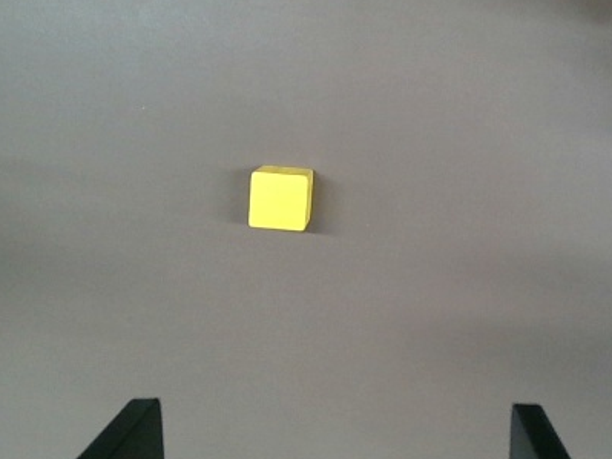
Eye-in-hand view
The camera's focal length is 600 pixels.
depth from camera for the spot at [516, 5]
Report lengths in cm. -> Close to 50.7 cm.
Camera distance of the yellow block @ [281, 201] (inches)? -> The depth is 20.4 in.
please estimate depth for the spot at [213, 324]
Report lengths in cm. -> Roughly 60.9 cm.
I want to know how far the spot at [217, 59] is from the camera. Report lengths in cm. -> Roughly 54.9 cm from the viewpoint.
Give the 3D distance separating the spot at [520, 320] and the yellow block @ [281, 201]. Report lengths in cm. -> They're about 26.5 cm apart.
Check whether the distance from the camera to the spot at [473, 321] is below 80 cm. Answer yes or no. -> yes
